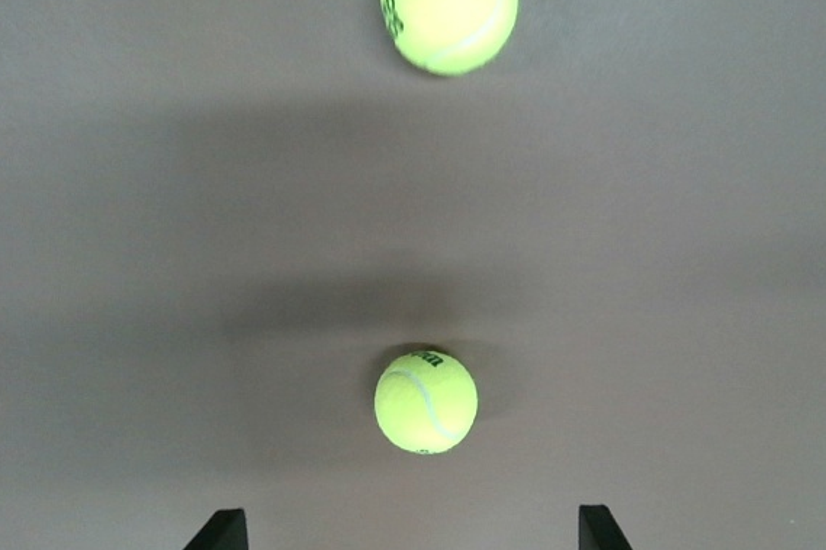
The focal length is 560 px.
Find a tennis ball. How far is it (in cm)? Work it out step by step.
Position in the image: (449, 10)
Endpoints: (385, 18), (514, 18)
Size in pixels = 514 − 385 = 129 px
Real size ≈ 6.1 cm
Depth = focal length × real size ÷ size in pixels = 560 × 6.1 ÷ 129 = 26.5 cm
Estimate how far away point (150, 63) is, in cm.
31.3
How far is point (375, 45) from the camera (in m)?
0.311
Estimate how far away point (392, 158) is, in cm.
33.5
